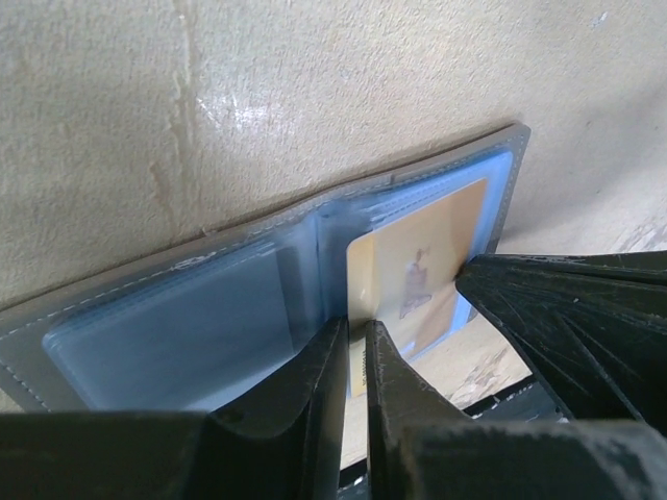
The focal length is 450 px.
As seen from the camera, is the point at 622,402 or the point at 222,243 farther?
the point at 622,402

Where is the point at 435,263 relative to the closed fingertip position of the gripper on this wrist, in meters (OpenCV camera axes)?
(0.028, -0.021, 0.006)

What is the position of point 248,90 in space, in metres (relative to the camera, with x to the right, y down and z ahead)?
(-0.017, -0.034, 0.096)

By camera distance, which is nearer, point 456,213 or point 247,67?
point 247,67

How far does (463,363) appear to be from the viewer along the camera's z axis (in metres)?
0.252

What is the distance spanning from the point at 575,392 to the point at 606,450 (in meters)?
0.141

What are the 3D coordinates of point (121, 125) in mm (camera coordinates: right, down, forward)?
(-39, -23, 88)

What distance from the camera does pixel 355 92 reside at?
0.359ft

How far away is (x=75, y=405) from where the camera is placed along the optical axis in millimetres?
115

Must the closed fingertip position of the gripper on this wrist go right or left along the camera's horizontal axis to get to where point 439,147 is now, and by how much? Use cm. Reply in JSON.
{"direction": "right", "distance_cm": 2.5}

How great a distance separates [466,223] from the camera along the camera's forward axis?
152 mm

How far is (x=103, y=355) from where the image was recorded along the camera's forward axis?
0.110m

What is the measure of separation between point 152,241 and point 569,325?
0.127m

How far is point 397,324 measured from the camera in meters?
0.164

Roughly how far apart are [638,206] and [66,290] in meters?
0.291

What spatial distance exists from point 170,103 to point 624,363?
14.7 centimetres

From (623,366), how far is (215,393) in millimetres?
129

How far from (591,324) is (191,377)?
0.123 m

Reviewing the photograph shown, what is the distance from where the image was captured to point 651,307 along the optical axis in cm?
11.8

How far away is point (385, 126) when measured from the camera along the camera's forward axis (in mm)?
120

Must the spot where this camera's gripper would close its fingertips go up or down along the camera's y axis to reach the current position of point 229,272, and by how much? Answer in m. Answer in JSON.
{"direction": "up", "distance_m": 0.020}

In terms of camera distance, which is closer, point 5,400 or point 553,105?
point 5,400

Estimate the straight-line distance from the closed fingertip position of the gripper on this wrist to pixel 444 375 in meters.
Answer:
0.124

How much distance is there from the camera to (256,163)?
108 millimetres

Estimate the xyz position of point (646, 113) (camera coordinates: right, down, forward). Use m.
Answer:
(0.146, -0.064, 0.193)

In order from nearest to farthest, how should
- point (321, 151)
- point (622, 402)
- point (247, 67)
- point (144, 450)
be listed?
point (144, 450) < point (247, 67) < point (321, 151) < point (622, 402)

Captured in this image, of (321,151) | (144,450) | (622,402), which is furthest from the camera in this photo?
(622,402)
